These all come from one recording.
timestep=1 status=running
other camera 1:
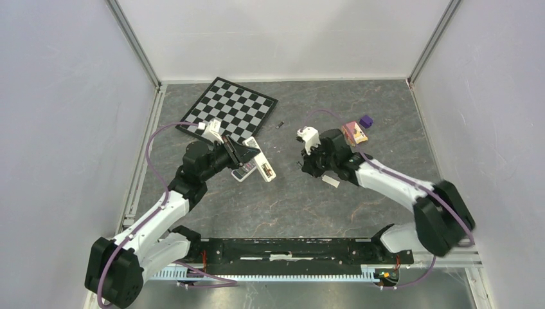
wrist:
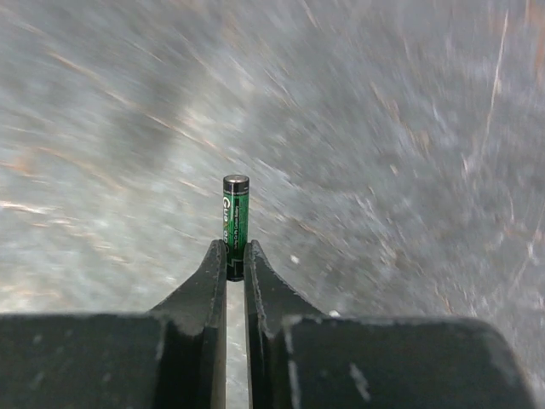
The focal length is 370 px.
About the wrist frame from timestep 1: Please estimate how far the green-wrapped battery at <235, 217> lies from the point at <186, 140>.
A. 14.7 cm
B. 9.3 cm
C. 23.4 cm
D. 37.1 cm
B
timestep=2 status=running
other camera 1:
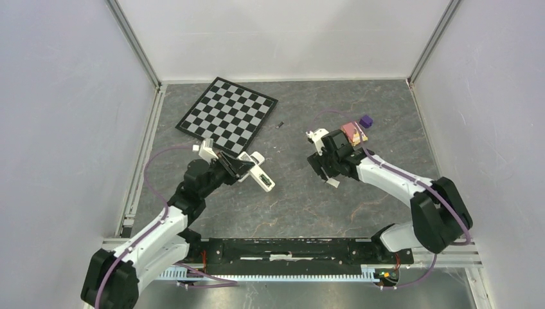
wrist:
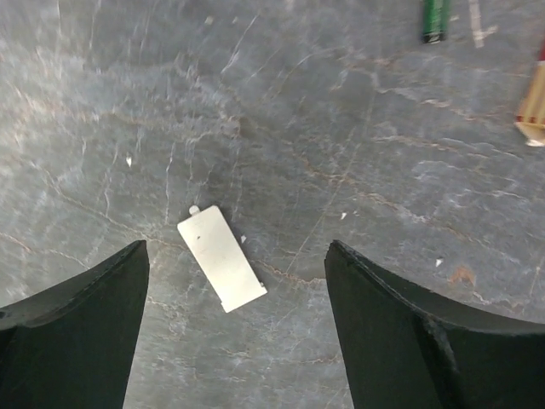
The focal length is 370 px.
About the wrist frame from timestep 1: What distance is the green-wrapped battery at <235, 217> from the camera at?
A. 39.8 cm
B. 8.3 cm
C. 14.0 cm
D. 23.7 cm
C
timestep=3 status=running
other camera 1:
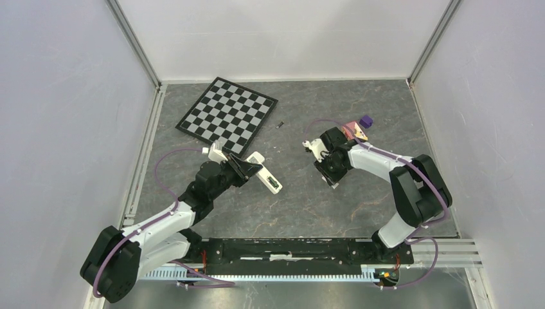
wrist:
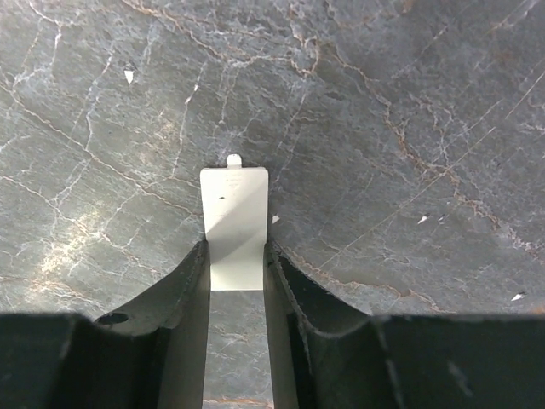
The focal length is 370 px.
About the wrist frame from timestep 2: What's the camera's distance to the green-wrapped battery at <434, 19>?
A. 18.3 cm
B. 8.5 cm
A
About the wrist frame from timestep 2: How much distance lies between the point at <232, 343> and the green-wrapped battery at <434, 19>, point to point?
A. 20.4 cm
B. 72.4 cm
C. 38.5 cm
A
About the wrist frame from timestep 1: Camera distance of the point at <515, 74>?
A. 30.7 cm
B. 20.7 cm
B
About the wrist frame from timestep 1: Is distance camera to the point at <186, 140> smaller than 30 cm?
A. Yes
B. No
A
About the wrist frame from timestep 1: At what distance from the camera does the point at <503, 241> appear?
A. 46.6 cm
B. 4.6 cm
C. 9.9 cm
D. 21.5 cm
D
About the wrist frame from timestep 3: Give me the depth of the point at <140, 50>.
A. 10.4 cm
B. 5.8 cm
A
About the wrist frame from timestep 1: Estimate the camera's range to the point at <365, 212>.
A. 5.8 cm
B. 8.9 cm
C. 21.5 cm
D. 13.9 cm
C
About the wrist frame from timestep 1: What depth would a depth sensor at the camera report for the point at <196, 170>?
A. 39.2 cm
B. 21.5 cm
B
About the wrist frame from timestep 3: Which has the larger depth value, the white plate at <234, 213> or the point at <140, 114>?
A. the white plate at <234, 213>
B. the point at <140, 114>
A
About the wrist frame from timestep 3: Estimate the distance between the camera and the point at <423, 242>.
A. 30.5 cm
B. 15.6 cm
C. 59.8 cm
B
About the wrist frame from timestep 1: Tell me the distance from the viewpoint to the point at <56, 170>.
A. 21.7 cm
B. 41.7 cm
A
